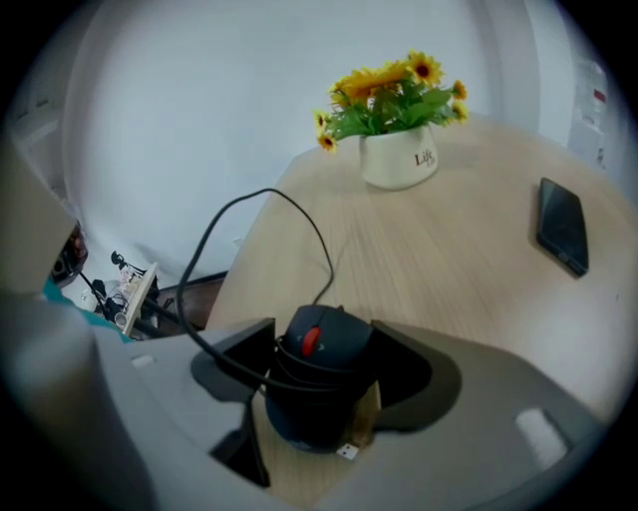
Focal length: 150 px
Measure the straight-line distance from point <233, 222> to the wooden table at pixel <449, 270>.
48.9 inches
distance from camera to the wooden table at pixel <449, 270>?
4.0 inches
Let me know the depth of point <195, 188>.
31.6 inches
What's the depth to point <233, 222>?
41.1 inches
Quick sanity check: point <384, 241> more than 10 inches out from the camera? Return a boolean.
false
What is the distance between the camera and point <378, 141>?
6.2 inches
